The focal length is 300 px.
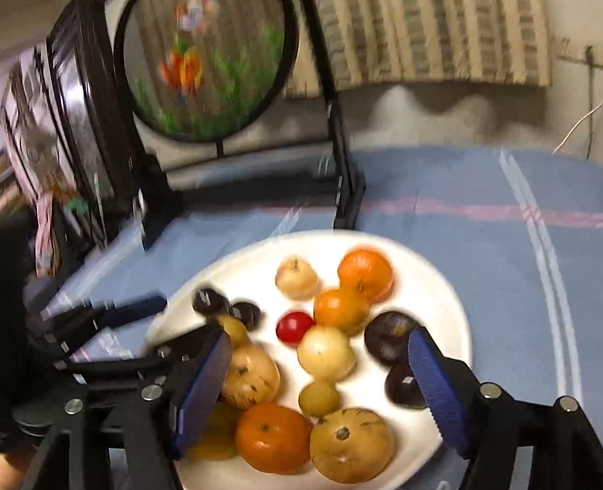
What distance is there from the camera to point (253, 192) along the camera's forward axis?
414mm

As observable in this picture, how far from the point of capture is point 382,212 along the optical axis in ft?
1.12

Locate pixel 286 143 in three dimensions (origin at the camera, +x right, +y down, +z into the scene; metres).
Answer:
(-0.020, -0.126, 0.353)

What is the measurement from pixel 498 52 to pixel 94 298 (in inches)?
38.87

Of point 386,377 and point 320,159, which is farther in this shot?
point 320,159

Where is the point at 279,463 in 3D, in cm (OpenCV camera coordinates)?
(-1.4, 11.9, 13.0)

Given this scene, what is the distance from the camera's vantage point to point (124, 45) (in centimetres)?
31.5

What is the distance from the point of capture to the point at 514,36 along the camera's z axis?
0.47 meters

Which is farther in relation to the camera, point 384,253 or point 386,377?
point 384,253

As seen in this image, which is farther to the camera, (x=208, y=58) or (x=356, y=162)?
(x=356, y=162)

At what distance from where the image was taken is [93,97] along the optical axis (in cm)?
105.6

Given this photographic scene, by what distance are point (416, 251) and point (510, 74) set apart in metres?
0.69

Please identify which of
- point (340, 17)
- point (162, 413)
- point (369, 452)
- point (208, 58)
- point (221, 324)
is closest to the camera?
point (162, 413)

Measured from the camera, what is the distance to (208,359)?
0.09m

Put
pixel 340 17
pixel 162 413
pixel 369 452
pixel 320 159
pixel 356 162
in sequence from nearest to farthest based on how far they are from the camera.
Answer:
pixel 162 413
pixel 369 452
pixel 356 162
pixel 320 159
pixel 340 17

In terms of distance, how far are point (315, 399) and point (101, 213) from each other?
1782mm

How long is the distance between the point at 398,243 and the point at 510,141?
2.563 ft

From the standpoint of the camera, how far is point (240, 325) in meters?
0.21

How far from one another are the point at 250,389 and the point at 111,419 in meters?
0.12

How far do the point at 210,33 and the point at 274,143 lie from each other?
174mm

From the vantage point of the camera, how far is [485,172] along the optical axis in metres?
0.34

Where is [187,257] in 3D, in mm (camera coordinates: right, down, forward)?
(-158, 17, 387)

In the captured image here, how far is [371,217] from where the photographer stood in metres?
0.34
